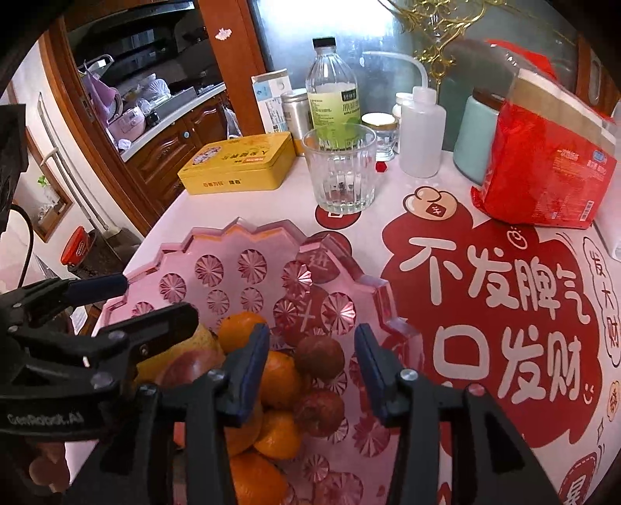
Looking at the small brown fruit at (320, 356), how wide is it? Measure in centimeters. Leave out the unit.
3.3

What's the spatial distance between the small brown fruit at (320, 356) and the yellow box at (255, 162)? Measure in centimeters. Leave out the unit.
26.5

Give the depth of the small brown fruit at (320, 356) relative to the camera. Measure in centimeters. Leave out the unit.
14.3

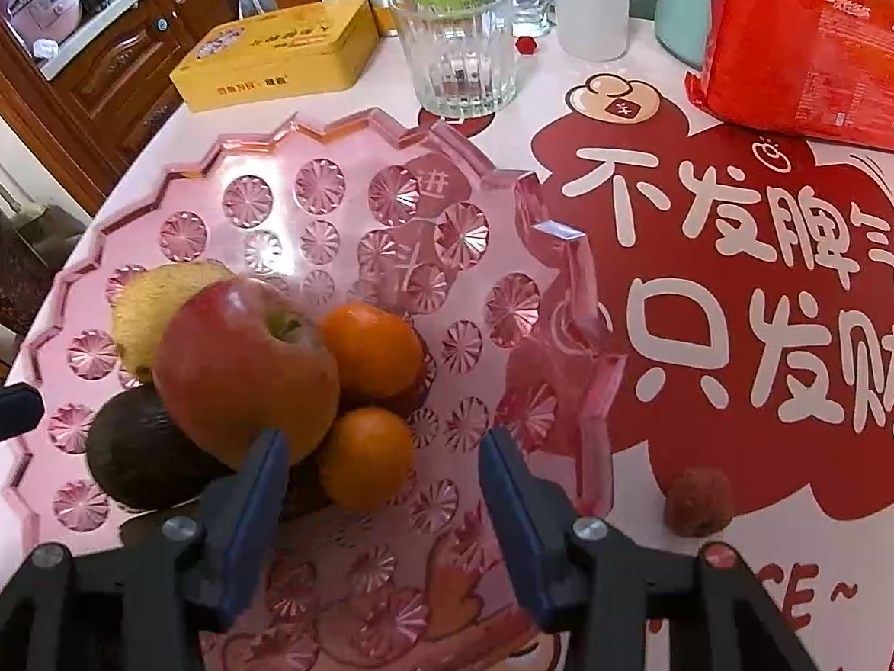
Looking at the red apple, how wide is it? Measure in centimeters. Leave out the unit.
6.4

What's the spatial distance between the pink scalloped tray at (387, 605) and the red apple at (243, 364)? Measure in centimeters. Leave out the unit.
9.3

Give the depth of the red apple relative to the camera. Measure in centimeters. Leave out the unit.
13.3

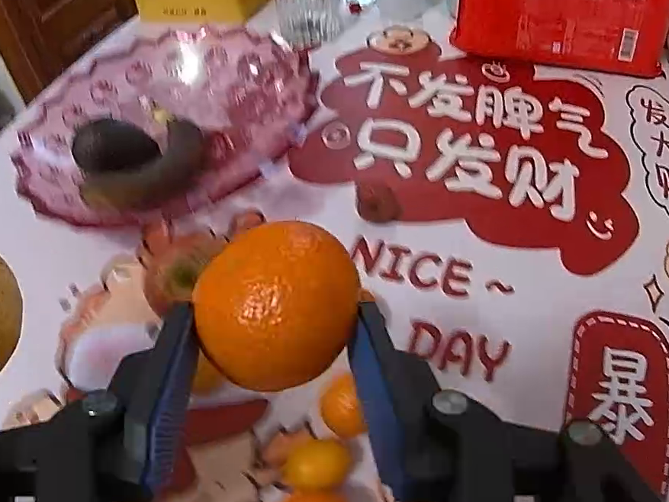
Looking at the orange at (277, 298), how wide is it? Measure in centimeters. Leave out the unit.
4.3

What's the spatial distance between the orange at (277, 298) and the avocado at (107, 143)? Measure in centimeters. Leave out the unit.
31.5

Give the depth of the avocado at (107, 143) relative to the camera. Measure in centimeters. Leave out the unit.
37.9

